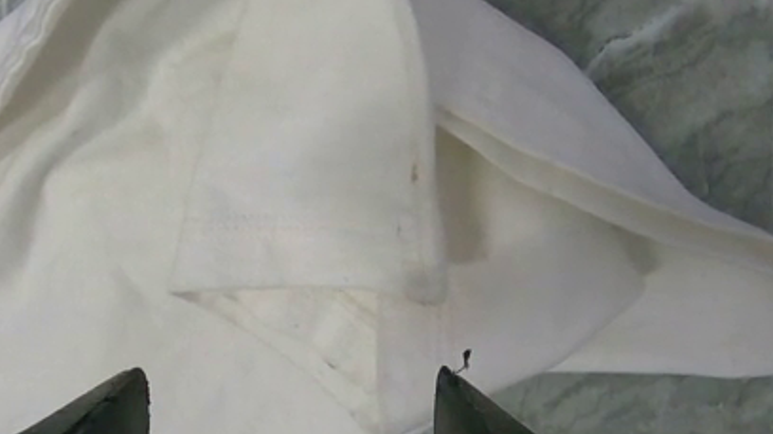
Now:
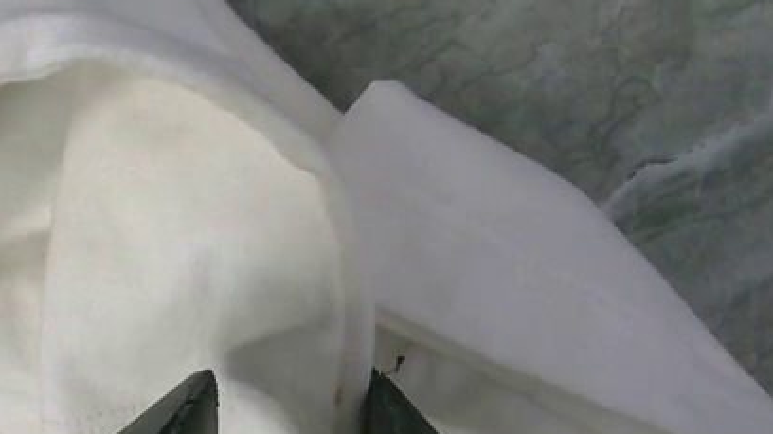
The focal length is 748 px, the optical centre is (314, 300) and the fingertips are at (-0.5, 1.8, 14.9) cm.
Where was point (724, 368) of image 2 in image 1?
[686, 194]
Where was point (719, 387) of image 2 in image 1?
[688, 203]
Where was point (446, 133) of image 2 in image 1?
[476, 6]
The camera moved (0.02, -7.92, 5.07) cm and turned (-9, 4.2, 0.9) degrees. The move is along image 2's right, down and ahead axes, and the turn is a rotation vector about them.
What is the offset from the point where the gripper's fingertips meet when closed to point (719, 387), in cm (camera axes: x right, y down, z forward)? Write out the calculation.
Match in image 1: (688, 203)
Lens distortion: small
With the camera's turn undone = (688, 203) rotated by (9, -4.2, -0.9) degrees = (630, 80)
Shift in y = 80 - 387 = -307 px
Pixels from centre = 80 - 300 = -220 px
Depth = (focal length × move down - pixels from centre × move ahead) / shift = (748 × (-7.92) - (-220) × 5.07) / (-307) = (-5924.16 - (-1115.4)) / (-307) = -4808.76 / (-307) = 15.7 cm
Right of the camera = (x - centre x) × depth / focal length = (719 - 314) × 15.7 / 748 = 8.5 cm
Down from the camera = (y - centre y) × depth / focal length = (387 - 300) × 15.7 / 748 = 1.8 cm
Offset = (right, down, depth) - fingertips = (8.5, 1.8, 15.7) - (-0.5, 1.8, 14.9) = (9.0, 0.0, 0.8) cm
Between the fingers? no
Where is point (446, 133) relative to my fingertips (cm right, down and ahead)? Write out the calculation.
Match in image 1: (476, 6)
Lens distortion: small
With the camera's turn undone = (476, 6) rotated by (9, -4.2, -0.9) degrees = (424, -137)
Shift in y = -137 - 133 = -270 px
Pixels from centre = -137 - 300 = -437 px
Depth = (focal length × move down - pixels from centre × move ahead) / shift = (748 × (-7.92) - (-437) × 5.07) / (-270) = (-5924.16 - (-2215.59)) / (-270) = -3708.57 / (-270) = 13.7 cm
Right of the camera = (x - centre x) × depth / focal length = (446 - 314) × 13.7 / 748 = 2.4 cm
Down from the camera = (y - centre y) × depth / focal length = (133 - 300) × 13.7 / 748 = -3.1 cm
Offset = (right, down, depth) - fingertips = (2.4, -3.1, 13.7) - (-0.5, 1.8, 14.9) = (2.9, -4.9, -1.2) cm
Between the fingers? no
